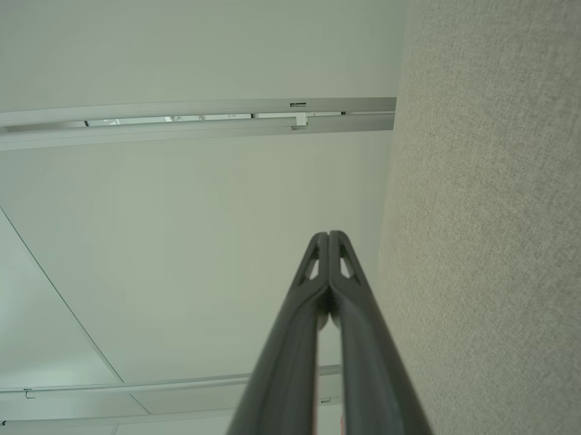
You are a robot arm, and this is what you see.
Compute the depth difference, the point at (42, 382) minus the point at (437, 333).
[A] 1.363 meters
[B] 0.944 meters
B

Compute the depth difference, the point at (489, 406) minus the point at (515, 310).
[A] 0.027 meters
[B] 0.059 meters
A

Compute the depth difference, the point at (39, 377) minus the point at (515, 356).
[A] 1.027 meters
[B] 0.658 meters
A

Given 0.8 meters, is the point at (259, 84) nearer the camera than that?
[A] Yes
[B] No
A

